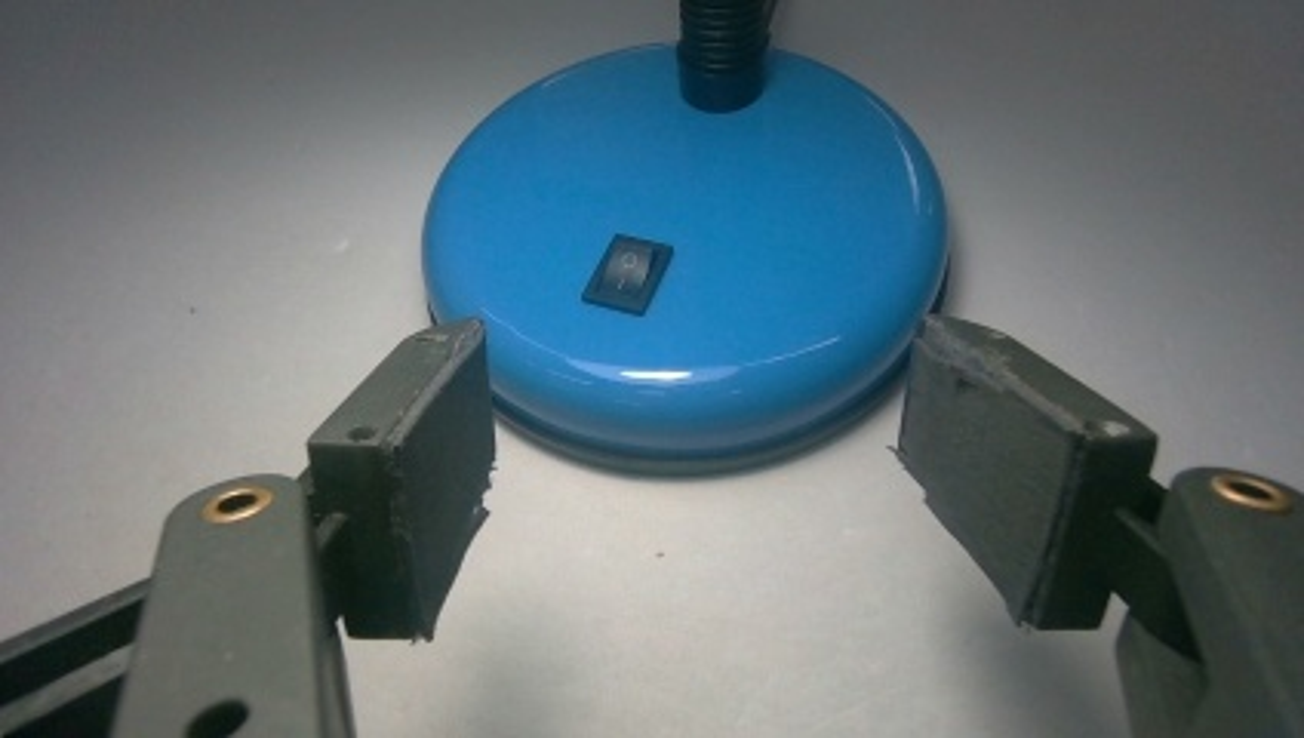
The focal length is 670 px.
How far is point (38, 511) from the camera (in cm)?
16.3
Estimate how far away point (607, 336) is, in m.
0.150
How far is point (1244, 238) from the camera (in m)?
0.185
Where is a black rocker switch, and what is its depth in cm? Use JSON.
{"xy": [628, 275], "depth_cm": 15.6}
